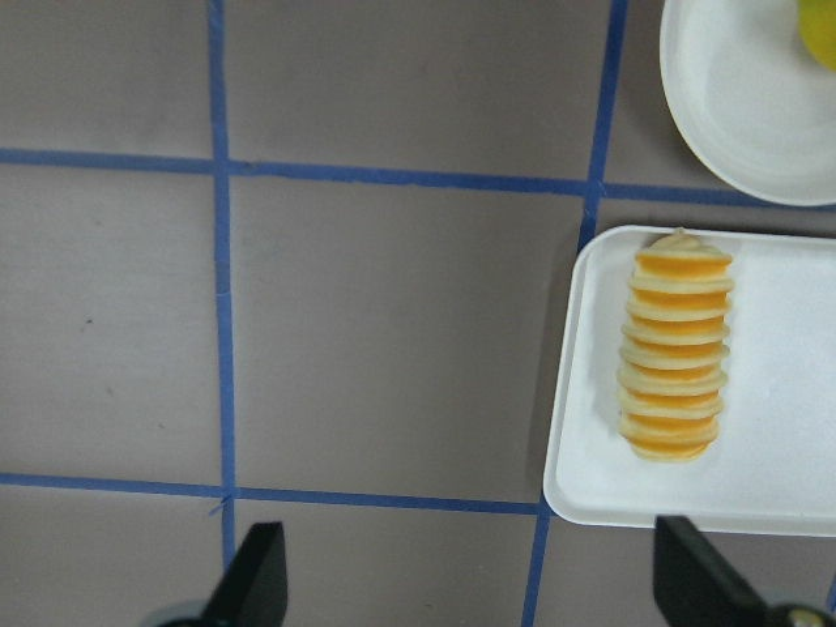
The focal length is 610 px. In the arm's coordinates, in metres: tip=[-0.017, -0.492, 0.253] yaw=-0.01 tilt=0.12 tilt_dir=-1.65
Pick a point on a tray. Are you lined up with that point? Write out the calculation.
Tray: pixel (764, 480)
Where the gripper would land: (441, 310)
Offset right in the image ~ 0.235 m
Offset up in the image ~ -0.136 m
Image right, in the arm's axes = (cos(yaw), sin(yaw)) = (cos(-0.01), sin(-0.01)) = (1.000, -0.010)
Image up, in the arm's axes = (-sin(yaw), cos(yaw)) = (0.010, 1.000)
Move = offset right * image right + offset up * image up = 0.235 * (1.000, -0.010) + (-0.136) * (0.010, 1.000) = (0.234, -0.138) m
Target = tip + move = (-0.017, -0.492) + (0.234, -0.138) = (0.217, -0.630) m
Distance to move = sqrt(0.234**2 + (-0.138)**2) = 0.272 m
Lined up (within 0.02 m)? 0.272 >= 0.02, so no
